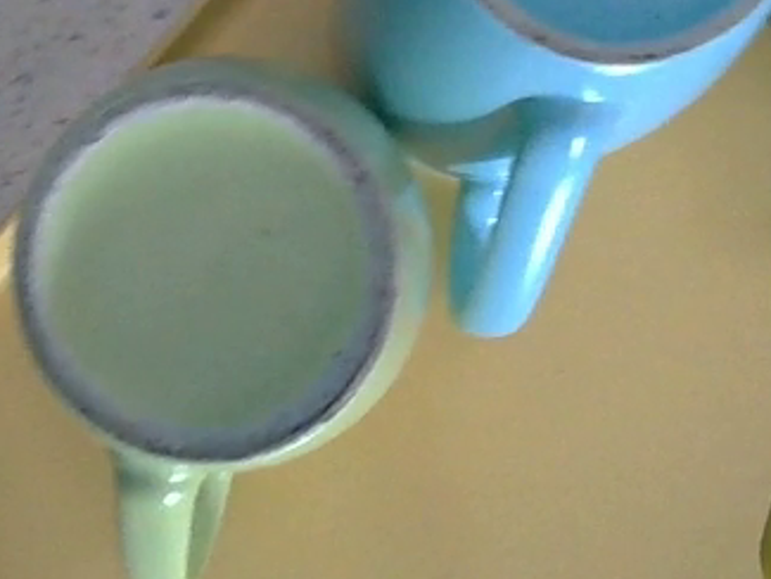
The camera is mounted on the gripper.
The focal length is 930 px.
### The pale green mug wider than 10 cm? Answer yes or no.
no

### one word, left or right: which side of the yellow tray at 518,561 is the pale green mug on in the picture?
left

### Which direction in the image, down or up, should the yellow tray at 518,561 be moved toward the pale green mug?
up

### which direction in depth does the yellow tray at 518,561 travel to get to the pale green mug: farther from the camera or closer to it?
closer

